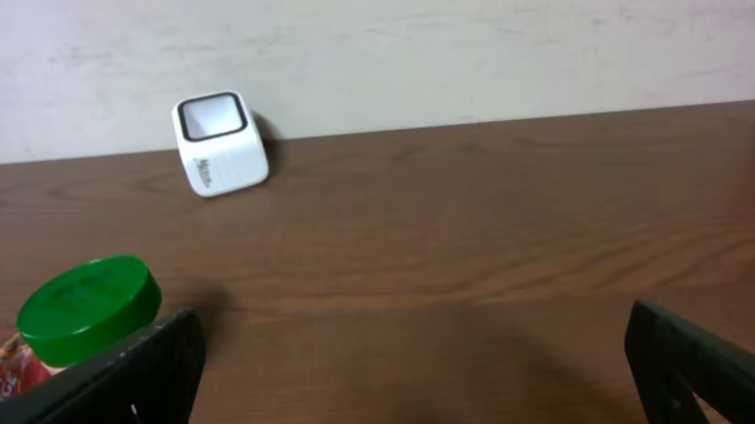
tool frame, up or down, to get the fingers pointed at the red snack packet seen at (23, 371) down
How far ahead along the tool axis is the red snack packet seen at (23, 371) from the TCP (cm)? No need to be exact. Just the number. 12
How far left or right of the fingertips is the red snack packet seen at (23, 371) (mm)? left by 252
